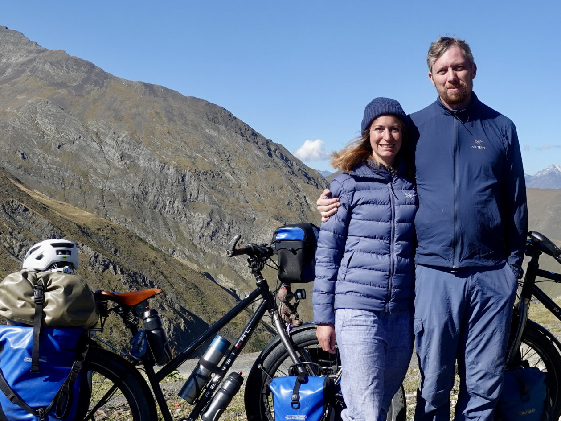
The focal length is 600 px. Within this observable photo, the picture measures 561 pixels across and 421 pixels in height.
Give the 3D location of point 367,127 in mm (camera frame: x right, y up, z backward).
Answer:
(706, 661, -4763)

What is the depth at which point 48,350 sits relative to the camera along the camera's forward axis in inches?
203

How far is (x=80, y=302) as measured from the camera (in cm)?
517

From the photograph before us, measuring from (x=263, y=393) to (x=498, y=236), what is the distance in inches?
104

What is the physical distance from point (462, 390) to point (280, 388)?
156 centimetres

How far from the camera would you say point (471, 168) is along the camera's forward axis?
4544 millimetres

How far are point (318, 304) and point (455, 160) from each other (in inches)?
60.9

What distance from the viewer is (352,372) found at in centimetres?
460

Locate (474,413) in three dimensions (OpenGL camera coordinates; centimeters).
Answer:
(156, -164, -472)

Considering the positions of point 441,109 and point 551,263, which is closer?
point 441,109

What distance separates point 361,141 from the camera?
4821 millimetres

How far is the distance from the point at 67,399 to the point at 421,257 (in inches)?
120

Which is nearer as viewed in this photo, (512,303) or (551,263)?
(512,303)

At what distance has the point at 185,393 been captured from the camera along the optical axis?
5604 mm

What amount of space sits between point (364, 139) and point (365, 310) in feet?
4.44

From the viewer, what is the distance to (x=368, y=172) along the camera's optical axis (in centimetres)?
476

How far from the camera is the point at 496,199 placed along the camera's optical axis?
454 centimetres

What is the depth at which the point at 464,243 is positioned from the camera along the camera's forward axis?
4482 mm

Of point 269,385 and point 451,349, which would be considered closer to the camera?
point 451,349

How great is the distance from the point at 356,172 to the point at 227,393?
2.32m

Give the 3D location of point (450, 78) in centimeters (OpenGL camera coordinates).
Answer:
(137, 106, -466)
